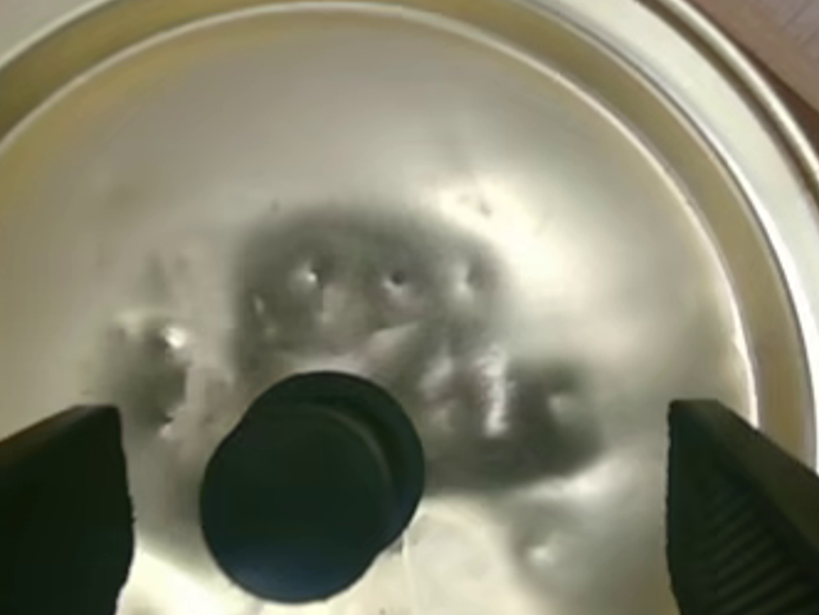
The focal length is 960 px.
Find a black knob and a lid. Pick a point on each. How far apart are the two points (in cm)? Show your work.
Black knob: at (314, 482), depth ~ 11.4 cm
Lid: at (238, 137), depth ~ 14.3 cm
Difference in the image plane ~ 4.6 cm
Depth difference = 14.3 - 11.4 = 2.9 cm
Distance = sqrt(difference in the image plane**2 + depth difference**2) = sqrt(4.6**2 + 2.9**2) = 5.4 cm
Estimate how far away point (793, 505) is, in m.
0.084
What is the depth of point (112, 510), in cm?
11.8
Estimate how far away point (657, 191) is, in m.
0.147
